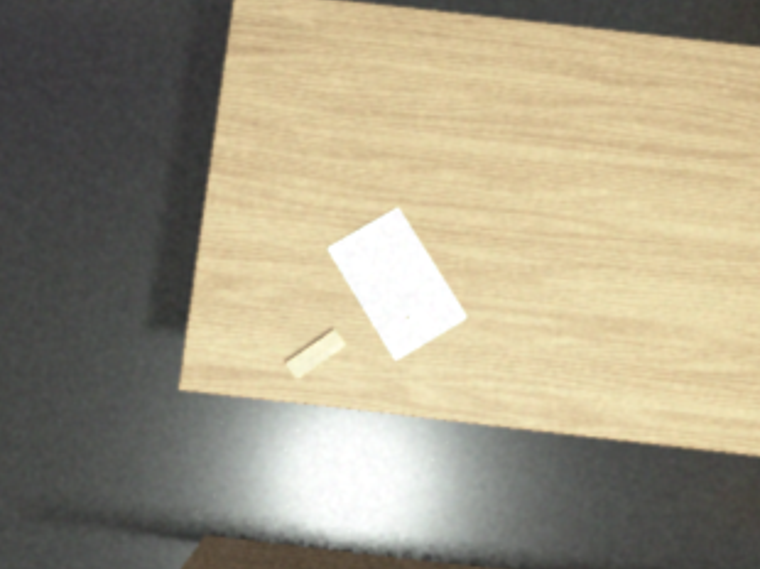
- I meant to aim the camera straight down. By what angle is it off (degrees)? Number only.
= 12
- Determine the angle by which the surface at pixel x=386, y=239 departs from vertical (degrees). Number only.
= 90
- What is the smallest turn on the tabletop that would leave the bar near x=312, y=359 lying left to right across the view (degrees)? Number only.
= 36
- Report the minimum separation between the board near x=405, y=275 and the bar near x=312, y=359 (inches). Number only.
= 2.1
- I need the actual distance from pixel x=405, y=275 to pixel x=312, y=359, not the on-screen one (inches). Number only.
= 7.2
